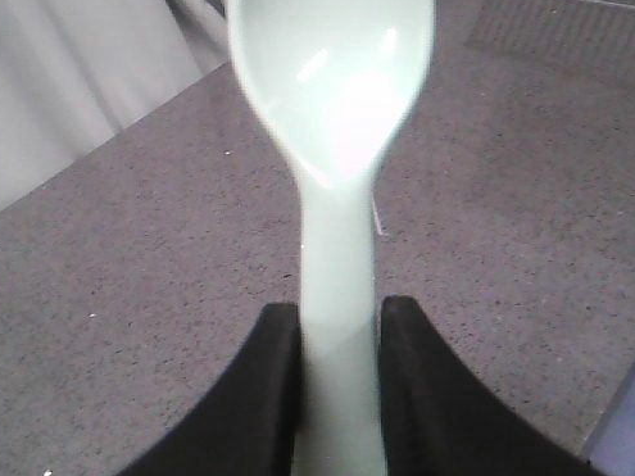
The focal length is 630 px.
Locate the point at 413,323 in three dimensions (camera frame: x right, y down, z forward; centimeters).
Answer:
(1.5, 1.4, 10.2)

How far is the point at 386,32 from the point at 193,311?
1.541 ft

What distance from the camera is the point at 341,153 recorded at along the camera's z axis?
4.92 inches

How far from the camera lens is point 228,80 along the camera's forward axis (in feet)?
2.773

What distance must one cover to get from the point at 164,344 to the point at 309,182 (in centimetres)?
45.8

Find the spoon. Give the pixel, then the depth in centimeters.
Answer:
(331, 45), 13.1 centimeters

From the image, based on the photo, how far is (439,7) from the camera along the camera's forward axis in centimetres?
87.1

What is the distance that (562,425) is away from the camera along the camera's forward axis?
0.429m

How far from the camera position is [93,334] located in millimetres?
577

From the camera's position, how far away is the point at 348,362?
0.106m

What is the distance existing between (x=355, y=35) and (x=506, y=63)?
0.668 m

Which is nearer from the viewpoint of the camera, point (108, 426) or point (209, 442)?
point (209, 442)

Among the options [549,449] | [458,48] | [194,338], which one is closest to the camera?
[549,449]

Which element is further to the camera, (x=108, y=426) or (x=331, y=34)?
(x=108, y=426)

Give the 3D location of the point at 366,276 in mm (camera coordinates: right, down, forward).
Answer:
(9, 7, 119)

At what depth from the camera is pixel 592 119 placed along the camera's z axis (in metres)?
0.636

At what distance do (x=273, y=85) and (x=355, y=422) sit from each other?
0.067 metres

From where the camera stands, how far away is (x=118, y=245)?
2.152 ft

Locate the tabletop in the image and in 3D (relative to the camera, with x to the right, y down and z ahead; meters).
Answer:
[108, 327], at (-0.185, 0.079, 0.578)
